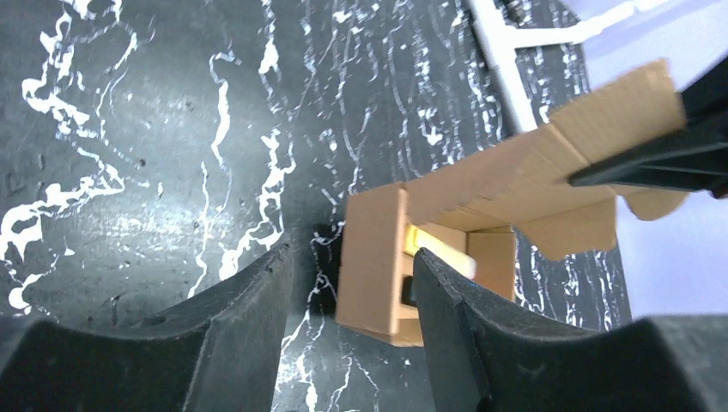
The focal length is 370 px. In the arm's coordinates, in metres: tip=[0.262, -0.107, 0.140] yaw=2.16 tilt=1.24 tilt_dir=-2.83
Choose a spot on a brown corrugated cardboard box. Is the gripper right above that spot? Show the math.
Brown corrugated cardboard box: pixel (504, 189)
Spot straight below the gripper: (234, 275)
Gap right in the image ≈ 0.087 m
Gap up in the image ≈ 0.040 m
Image right, in the arm's axes = (cos(yaw), sin(yaw)) = (cos(2.16), sin(2.16)) = (-0.556, 0.831)
Image up, in the arm's axes = (-sin(yaw), cos(yaw)) = (-0.831, -0.556)
Move = gap right × image right + gap up × image up = 0.087 × (-0.556, 0.831) + 0.040 × (-0.831, -0.556) = (-0.082, 0.050) m
New position = tip + move = (0.262, -0.107) + (-0.082, 0.050) = (0.180, -0.057) m
Length of the move = √((-0.082)² + 0.050²) = 0.096 m
Lined up (within 0.02 m)? 0.096 ≥ 0.02, so no
